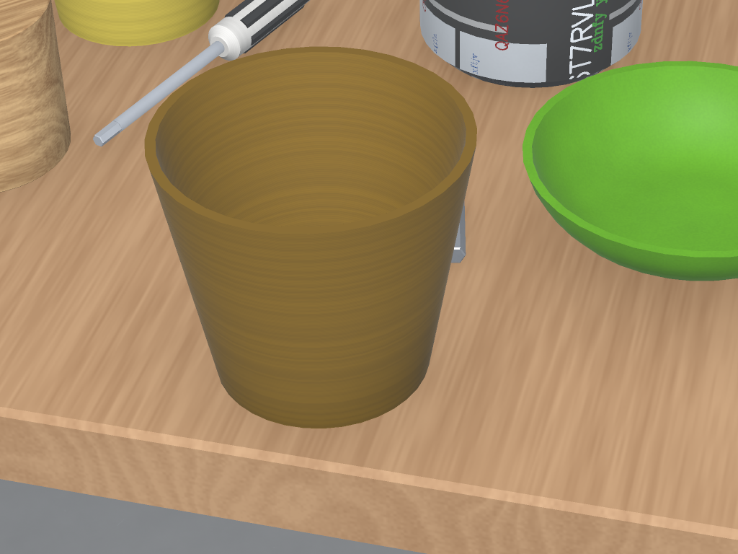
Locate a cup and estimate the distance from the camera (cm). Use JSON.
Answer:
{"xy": [313, 165], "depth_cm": 58.8}

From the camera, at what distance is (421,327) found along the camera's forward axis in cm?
55.2

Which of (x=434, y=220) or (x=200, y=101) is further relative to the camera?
(x=200, y=101)

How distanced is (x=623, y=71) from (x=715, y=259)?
102 millimetres

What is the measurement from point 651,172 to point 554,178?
39mm

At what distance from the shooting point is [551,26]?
26.64 inches

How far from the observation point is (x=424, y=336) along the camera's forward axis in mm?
558

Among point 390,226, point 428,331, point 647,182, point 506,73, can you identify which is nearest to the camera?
point 390,226

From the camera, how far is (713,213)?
2.070ft

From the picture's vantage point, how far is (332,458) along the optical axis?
553 millimetres

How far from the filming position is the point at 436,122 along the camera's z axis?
560mm

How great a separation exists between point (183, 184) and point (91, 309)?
2.72 inches

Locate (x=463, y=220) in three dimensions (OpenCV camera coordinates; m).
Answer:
(0.030, -0.018, 0.631)

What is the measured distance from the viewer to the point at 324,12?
2.441 feet

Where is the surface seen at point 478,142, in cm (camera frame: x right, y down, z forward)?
(3.7, -4.6, 67.3)

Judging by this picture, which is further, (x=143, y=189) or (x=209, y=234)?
(x=143, y=189)

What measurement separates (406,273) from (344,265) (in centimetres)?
2.1

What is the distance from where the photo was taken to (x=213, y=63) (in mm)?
718
